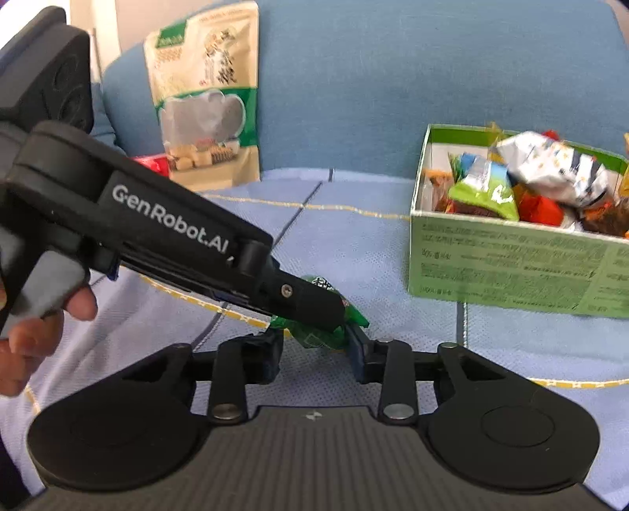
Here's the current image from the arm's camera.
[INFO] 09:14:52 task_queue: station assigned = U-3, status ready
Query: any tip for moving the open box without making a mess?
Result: keep it level so nothing spills
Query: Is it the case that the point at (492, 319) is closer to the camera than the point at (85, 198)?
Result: No.
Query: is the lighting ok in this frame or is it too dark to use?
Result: fine, bright and even
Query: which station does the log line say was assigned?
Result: The log says station U-3 was assigned.
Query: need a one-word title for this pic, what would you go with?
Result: Snacks
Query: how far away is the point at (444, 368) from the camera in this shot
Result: 7.6 cm.
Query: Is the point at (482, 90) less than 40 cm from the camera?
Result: Yes.
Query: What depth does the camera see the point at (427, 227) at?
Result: 16.6 cm.
